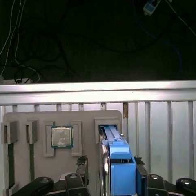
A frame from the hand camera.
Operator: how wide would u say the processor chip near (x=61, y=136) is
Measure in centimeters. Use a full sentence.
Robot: Edge to edge, the processor chip near (x=61, y=136) spans 3.6 cm.
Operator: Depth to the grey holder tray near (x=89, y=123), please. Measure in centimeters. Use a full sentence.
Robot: The distance from the camera to the grey holder tray near (x=89, y=123) is 28.2 cm.
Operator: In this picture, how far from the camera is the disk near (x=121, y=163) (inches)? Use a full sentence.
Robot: From where the picture was taken, the disk near (x=121, y=163) is about 5.1 in away.
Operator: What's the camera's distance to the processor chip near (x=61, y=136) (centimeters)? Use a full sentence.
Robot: The distance between the lens and the processor chip near (x=61, y=136) is 27.0 cm.
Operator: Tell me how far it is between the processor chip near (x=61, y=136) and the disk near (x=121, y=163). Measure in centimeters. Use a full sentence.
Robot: A string stretched from the processor chip near (x=61, y=136) to the disk near (x=121, y=163) would measure 16.1 cm.
